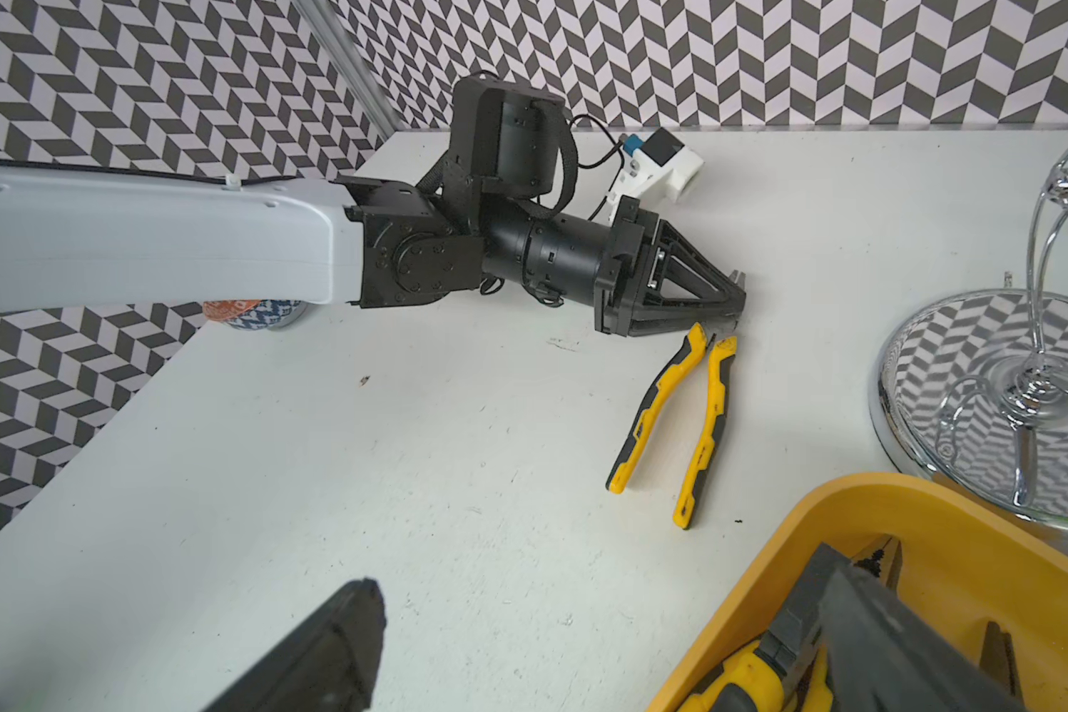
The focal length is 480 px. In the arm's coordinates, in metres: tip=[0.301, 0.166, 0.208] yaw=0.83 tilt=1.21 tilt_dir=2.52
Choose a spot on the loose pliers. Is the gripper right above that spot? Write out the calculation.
Loose pliers: pixel (711, 435)
Going straight down, the gripper lands at: (669, 683)
Error right in the picture ≈ 0.034 m
Error up in the picture ≈ 0.122 m
Picture right, in the arm's axes = (cos(yaw), sin(yaw)) = (cos(0.83), sin(0.83)) = (0.675, 0.738)
Picture up, in the arm's axes = (-sin(yaw), cos(yaw)) = (-0.738, 0.675)
Move = error right · picture right + error up · picture up = 0.034 · (0.675, 0.738) + 0.122 · (-0.738, 0.675) = (-0.067, 0.107) m
New position = tip + move = (0.301, 0.166) + (-0.067, 0.107) = (0.234, 0.273) m
Length of the move = √((-0.067)² + 0.107²) = 0.126 m
Lined up (within 0.02 m)? 0.126 ≥ 0.02, so no
